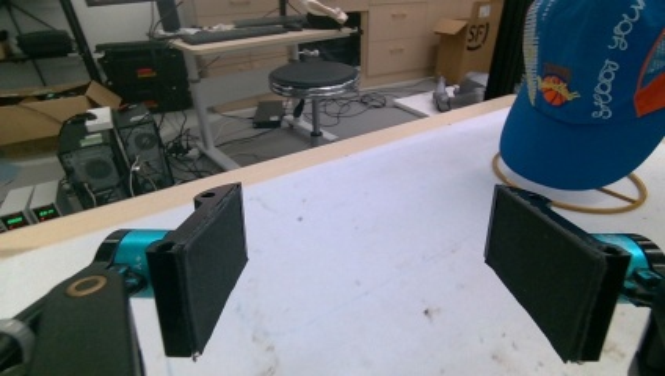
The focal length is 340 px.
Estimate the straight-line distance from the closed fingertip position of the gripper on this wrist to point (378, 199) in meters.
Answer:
0.27

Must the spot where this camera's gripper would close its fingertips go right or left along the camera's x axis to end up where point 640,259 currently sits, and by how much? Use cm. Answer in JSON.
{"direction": "right", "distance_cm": 5.5}

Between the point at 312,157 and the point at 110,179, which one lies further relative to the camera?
the point at 110,179

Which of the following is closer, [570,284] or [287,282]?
[570,284]

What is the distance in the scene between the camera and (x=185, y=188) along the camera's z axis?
17.07 inches

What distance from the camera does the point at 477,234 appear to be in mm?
324

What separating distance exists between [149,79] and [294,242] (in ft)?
8.24

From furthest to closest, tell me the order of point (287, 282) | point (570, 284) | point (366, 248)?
point (366, 248), point (287, 282), point (570, 284)

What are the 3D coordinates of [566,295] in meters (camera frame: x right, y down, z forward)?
(0.051, 0.023, 0.074)

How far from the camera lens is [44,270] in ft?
0.97

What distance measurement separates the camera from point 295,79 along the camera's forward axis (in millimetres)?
1111

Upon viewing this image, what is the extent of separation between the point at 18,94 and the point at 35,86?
13.94 inches

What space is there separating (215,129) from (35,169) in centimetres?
96.6

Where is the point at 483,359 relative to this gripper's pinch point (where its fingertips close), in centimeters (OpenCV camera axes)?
(8.8, 10.4, 10.5)

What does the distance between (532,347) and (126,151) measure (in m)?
1.59

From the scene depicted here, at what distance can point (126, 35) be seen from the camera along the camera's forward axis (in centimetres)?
238.6

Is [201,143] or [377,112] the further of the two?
[377,112]

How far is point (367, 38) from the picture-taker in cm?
275.8

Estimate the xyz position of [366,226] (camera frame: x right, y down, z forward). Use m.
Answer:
(0.033, 0.038, 0.336)

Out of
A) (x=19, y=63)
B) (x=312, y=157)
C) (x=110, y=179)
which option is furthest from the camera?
(x=19, y=63)

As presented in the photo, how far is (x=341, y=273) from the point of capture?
0.28m

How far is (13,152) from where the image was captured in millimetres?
1937

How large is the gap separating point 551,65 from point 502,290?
0.722 ft

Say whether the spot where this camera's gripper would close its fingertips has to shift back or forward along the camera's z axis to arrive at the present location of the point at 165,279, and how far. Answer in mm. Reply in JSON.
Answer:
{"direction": "back", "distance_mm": 44}

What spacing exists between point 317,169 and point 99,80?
2.58 meters

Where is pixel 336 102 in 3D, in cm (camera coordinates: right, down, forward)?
(2.9, -65.5, 261.3)

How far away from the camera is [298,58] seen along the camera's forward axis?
191.0 centimetres
